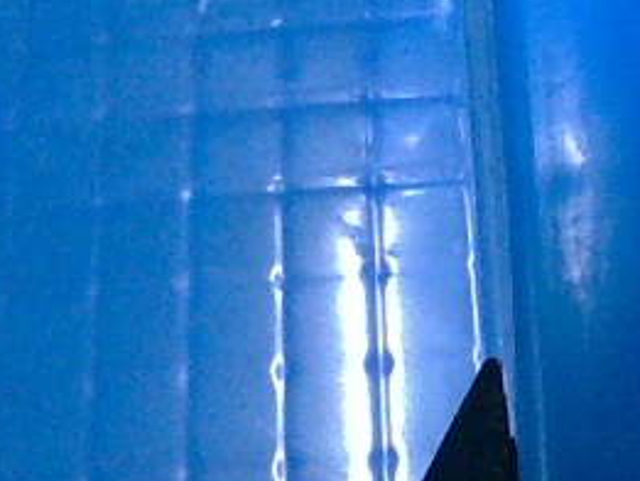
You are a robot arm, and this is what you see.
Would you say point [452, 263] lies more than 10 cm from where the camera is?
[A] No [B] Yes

B

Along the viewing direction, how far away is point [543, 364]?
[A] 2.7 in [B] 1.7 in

A

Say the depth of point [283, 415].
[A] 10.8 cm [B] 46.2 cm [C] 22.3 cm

C

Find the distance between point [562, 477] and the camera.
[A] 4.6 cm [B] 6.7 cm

B

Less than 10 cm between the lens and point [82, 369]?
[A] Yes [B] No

B

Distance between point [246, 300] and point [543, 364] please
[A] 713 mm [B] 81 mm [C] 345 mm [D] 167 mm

D

